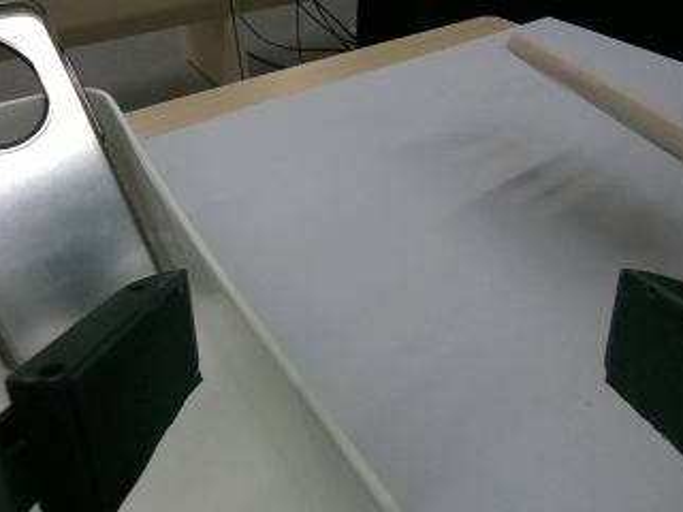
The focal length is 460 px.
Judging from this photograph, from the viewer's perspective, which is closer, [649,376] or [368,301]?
[649,376]

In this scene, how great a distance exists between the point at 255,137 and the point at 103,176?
165 millimetres

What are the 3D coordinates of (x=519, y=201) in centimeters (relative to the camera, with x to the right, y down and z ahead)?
(12.7, -3.9, 32.4)

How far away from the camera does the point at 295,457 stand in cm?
18.3

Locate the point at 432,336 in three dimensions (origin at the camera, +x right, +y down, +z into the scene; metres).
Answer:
(0.048, 0.042, 0.243)

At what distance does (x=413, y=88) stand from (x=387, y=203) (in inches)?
7.25

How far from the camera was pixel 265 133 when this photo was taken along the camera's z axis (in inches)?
15.37

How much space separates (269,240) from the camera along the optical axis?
296 millimetres

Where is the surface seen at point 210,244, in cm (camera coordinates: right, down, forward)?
(-8.1, -0.7, 29.2)

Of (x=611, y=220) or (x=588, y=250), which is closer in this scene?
(x=588, y=250)

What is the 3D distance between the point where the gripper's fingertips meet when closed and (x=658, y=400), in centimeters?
5.6

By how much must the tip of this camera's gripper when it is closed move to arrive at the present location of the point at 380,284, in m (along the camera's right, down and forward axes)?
(0.008, 0.009, 0.155)

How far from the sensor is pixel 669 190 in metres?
0.332

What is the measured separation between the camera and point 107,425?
0.069 meters

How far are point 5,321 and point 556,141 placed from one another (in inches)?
15.50

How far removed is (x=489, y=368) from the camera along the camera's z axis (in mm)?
228

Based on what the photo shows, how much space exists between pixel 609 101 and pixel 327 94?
0.883 feet

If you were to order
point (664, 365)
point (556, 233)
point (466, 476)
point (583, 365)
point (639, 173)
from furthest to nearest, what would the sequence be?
point (639, 173), point (556, 233), point (583, 365), point (466, 476), point (664, 365)

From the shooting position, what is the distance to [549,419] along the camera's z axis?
20.9cm

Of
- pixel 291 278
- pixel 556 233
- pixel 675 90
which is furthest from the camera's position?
pixel 675 90

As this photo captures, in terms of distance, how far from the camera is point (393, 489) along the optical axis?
188mm

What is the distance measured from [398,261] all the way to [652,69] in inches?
16.43

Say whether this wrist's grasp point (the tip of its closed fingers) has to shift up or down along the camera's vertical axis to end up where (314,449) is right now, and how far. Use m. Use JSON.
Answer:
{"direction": "down", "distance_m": 0.050}

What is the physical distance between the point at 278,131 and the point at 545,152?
0.724 ft

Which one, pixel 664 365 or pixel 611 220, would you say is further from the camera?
pixel 611 220

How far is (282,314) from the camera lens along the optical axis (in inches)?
9.96

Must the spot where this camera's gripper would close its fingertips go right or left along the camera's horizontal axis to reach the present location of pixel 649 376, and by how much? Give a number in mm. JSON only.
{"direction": "right", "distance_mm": 41}
